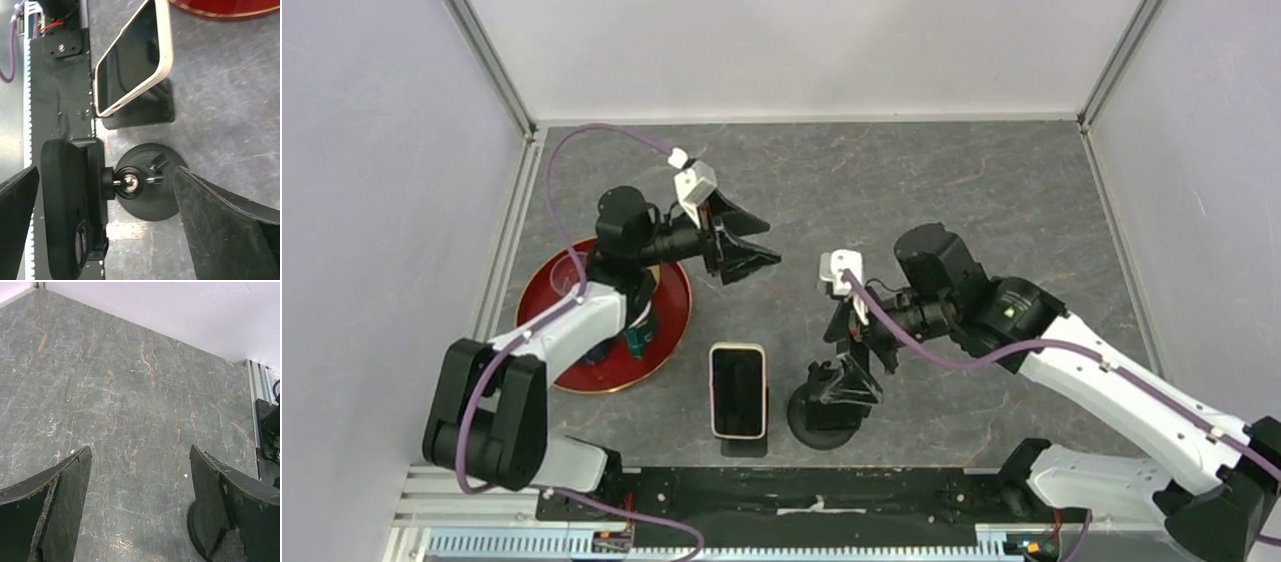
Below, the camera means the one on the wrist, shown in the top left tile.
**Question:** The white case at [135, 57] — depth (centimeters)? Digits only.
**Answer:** 22.9

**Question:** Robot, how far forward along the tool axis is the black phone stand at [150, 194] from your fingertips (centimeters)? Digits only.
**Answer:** 8.2

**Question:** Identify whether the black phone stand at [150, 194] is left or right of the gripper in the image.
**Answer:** right

